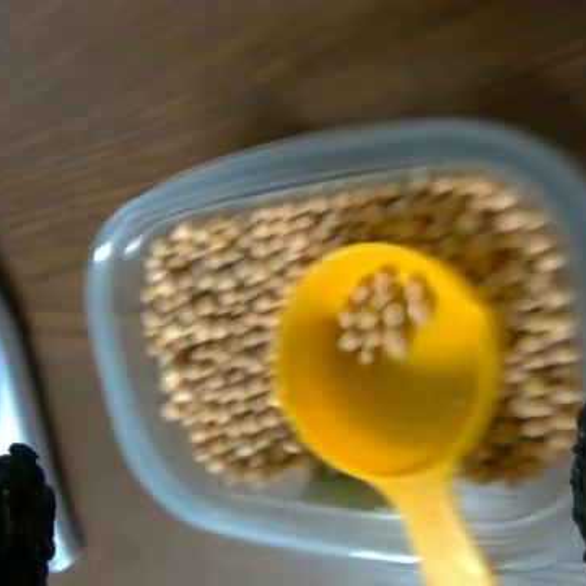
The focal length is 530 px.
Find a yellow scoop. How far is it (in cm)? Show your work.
Pixel: (391, 417)
Edge pixels: (285, 411), (490, 417)
Size in pixels = √((490 - 285)² + (417 - 411)²) = 205 px
Real size ≈ 5.9 cm
Depth = focal length × real size / size in pixels = 530 × 5.9 / 205 = 15.3 cm
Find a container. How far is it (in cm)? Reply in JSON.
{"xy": [308, 165], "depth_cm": 14.4}
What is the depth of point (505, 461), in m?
0.15
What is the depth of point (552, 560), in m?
0.13
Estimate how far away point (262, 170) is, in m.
0.15
